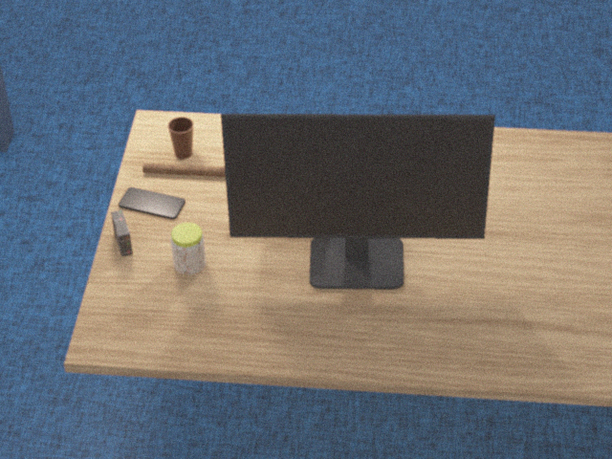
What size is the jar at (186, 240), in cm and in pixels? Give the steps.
Physical span ≈ 11.9 cm
Endpoints: (185, 223), (190, 273)
Span in pixels = sqrt((190 - 185)^2 + (273 - 223)^2) = 50 px
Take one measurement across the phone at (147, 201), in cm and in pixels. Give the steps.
Physical span ≈ 15.3 cm
Endpoints: (123, 196), (181, 209)
Span in pixels = sqrt((181 - 123)^2 + (209 - 196)^2) = 59 px
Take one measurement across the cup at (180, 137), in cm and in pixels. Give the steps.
Physical span ≈ 10.4 cm
Endpoints: (180, 117), (180, 158)
Span in pixels = 158 - 117 = 41 px
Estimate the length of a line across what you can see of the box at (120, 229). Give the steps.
Physical span ≈ 10.7 cm
Endpoints: (115, 211), (128, 255)
Span in pixels = sqrt((128 - 115)^2 + (255 - 211)^2) = 46 px
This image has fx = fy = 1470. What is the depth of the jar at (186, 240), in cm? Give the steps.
Depth = focal length * physical span / span in pixels = 1470 * 11.9 / 50 = 349.9 cm
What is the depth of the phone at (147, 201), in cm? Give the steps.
Depth = focal length * physical span / span in pixels = 1470 * 15.3 / 59 = 381.2 cm
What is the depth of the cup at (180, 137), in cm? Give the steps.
Depth = focal length * physical span / span in pixels = 1470 * 10.4 / 41 = 372.9 cm
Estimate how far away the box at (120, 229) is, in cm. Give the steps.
Depth = focal length * physical span / span in pixels = 1470 * 10.7 / 46 = 341.9 cm
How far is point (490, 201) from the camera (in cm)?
360.7
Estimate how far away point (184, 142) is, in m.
3.699
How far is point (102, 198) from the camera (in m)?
4.799
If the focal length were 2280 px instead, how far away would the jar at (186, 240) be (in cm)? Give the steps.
Depth = focal length * physical span / span in pixels = 2280 * 11.9 / 50 = 542.6 cm
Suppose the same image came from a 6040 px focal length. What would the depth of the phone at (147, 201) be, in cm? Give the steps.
Depth = focal length * physical span / span in pixels = 6040 * 15.3 / 59 = 1566.3 cm
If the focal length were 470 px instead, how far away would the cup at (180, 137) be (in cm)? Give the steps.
Depth = focal length * physical span / span in pixels = 470 * 10.4 / 41 = 119.2 cm
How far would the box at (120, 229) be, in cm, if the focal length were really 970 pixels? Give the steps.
Depth = focal length * physical span / span in pixels = 970 * 10.7 / 46 = 225.6 cm
